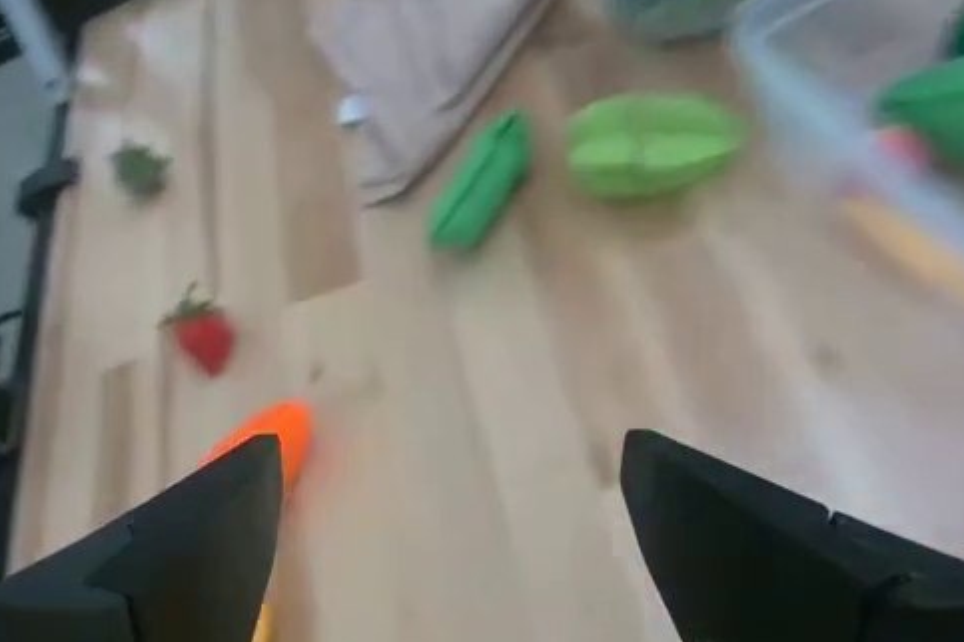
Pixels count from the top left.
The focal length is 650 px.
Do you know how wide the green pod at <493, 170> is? Approx. 3.0cm.
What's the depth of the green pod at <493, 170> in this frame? Approx. 33.3cm.
